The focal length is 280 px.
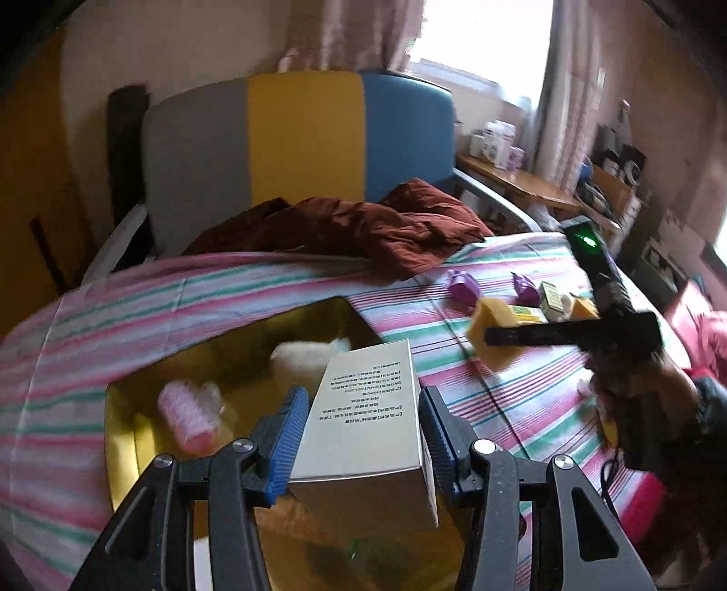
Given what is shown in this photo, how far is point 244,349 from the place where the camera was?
10.57 inches

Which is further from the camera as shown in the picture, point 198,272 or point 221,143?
point 221,143

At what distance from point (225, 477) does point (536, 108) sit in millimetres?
1872

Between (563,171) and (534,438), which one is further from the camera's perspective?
(563,171)

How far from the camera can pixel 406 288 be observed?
0.392 metres

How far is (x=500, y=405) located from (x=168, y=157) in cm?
103.7

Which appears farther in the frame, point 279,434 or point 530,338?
point 530,338

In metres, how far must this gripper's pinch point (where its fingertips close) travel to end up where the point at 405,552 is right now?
0.160

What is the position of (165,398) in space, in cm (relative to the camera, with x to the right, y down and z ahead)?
(-18.1, 7.4, 20.4)

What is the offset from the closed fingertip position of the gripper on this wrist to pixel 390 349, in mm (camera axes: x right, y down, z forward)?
(16, -18, 21)

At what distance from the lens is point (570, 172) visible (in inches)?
45.79

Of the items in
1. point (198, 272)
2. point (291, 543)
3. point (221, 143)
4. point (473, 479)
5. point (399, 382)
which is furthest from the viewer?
point (221, 143)

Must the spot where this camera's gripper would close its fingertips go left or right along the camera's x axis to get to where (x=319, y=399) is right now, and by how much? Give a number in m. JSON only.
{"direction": "left", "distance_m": 0.020}

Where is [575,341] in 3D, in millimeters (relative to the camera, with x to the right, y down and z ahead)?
(149, 16, 153)

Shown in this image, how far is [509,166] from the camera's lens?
1.115m

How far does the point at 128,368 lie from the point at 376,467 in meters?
0.347

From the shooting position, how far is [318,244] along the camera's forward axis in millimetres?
410

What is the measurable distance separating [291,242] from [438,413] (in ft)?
1.278

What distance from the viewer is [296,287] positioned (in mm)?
374

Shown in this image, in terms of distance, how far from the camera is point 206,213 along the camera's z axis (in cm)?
76.4

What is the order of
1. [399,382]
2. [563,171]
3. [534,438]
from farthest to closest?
1. [563,171]
2. [534,438]
3. [399,382]

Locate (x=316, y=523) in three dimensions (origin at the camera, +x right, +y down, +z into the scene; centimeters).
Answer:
(-3.3, 14.8, 16.0)

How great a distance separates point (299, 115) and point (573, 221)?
0.850m

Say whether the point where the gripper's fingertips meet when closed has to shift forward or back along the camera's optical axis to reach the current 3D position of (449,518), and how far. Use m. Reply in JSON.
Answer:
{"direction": "forward", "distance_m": 0.055}

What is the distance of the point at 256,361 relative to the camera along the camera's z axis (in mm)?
284

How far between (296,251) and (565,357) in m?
0.442

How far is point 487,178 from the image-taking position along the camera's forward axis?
1.010 meters
